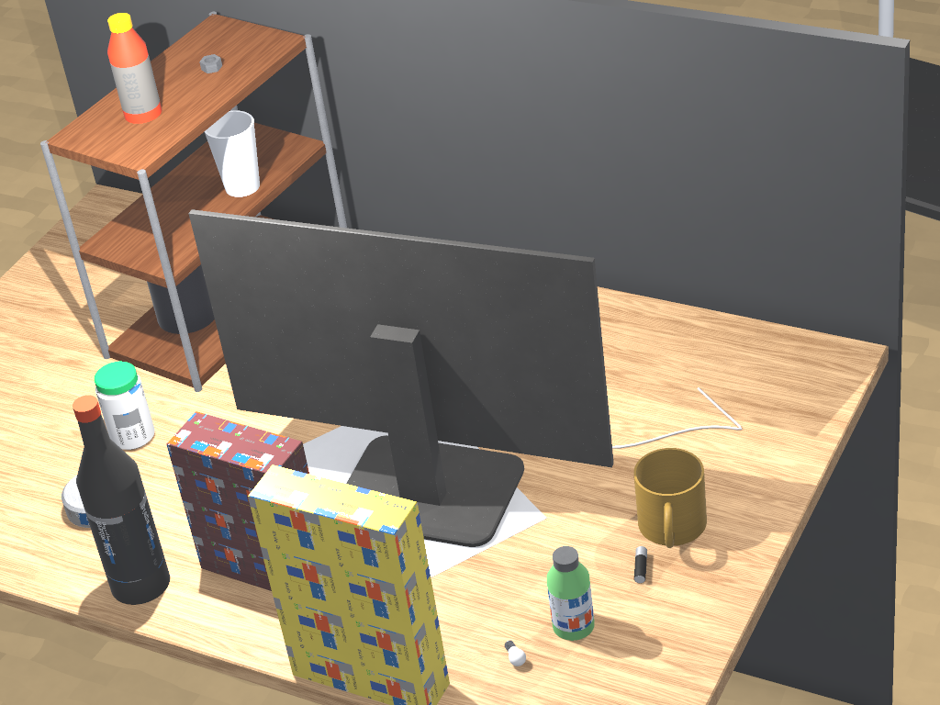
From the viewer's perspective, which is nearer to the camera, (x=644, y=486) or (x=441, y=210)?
(x=644, y=486)

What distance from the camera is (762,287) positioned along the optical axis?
279.4cm

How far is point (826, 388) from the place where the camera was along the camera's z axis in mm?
2689

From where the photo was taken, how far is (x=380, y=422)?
2.562m

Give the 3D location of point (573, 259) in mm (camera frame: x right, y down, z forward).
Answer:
(117, -105, 2281)

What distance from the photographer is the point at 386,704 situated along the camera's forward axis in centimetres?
234.8

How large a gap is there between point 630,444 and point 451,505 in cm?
25.3

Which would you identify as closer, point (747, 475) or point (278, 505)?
point (278, 505)

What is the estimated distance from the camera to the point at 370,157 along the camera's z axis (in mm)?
2981

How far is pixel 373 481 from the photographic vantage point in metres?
2.634

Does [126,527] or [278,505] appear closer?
[278,505]

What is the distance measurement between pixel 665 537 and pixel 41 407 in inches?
37.33

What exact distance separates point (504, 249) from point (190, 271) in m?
0.610

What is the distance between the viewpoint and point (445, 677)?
2.346 m

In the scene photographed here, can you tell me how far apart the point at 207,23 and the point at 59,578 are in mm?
838

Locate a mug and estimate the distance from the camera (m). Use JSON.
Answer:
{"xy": [670, 497], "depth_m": 2.443}

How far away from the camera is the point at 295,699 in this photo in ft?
11.146

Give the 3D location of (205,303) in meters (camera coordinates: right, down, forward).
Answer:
(-0.382, -0.071, 2.908)
